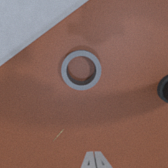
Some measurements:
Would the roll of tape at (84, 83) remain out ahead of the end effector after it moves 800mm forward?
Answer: nope
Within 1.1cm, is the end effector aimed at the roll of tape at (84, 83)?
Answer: nope
